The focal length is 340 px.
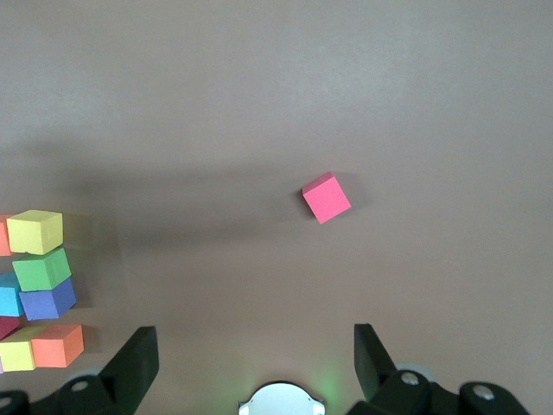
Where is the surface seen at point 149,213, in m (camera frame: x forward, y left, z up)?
(0.629, 0.243, -0.010)

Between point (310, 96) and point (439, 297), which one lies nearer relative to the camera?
point (310, 96)

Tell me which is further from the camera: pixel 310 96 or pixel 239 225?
pixel 239 225

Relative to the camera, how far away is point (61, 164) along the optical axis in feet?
1.997

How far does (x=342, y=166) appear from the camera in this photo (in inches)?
23.41

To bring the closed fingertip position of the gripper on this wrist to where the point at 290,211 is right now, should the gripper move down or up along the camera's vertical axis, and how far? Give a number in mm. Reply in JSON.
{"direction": "up", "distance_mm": 55}

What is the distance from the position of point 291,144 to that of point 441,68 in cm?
27.6

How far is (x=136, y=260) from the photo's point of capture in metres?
0.655

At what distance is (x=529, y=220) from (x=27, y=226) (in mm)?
891

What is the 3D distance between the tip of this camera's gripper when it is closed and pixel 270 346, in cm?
57.9

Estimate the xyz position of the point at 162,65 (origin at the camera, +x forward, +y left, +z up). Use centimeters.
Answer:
(56.0, 19.5, 24.2)

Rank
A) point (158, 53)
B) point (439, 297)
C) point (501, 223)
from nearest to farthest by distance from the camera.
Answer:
point (158, 53) → point (501, 223) → point (439, 297)

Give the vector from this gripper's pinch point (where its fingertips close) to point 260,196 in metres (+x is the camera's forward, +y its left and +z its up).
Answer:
(0.450, 0.022, 0.082)

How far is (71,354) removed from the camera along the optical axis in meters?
0.663

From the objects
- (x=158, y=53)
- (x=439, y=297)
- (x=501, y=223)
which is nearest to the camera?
(x=158, y=53)

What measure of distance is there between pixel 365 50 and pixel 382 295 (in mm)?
449

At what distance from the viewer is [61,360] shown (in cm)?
64.4

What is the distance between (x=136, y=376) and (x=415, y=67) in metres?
0.585

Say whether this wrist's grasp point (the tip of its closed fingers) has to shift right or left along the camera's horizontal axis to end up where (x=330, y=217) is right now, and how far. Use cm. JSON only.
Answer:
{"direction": "right", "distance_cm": 9.8}

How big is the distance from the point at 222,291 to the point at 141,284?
0.164 m

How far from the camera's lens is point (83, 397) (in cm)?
9.8

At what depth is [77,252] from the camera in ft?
2.145

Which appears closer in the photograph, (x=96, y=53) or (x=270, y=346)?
(x=96, y=53)

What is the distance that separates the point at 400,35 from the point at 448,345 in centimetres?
59.9

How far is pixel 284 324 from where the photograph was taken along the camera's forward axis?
0.682 m

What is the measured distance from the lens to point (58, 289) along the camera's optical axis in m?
0.623

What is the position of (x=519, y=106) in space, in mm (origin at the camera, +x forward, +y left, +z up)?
(557, -406, 172)
